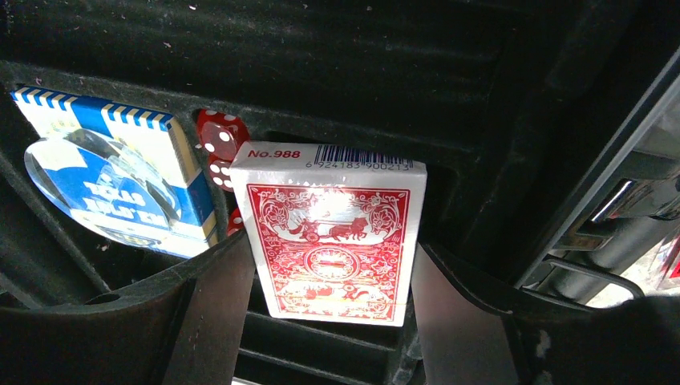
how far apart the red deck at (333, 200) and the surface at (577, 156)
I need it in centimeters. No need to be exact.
About 7 cm.
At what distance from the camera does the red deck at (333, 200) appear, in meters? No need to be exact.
The red deck at (333, 200) sits about 0.12 m away.
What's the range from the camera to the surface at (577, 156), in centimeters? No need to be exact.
Close to 8 cm.
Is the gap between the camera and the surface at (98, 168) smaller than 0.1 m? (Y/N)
N
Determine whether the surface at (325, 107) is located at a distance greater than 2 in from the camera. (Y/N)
Y
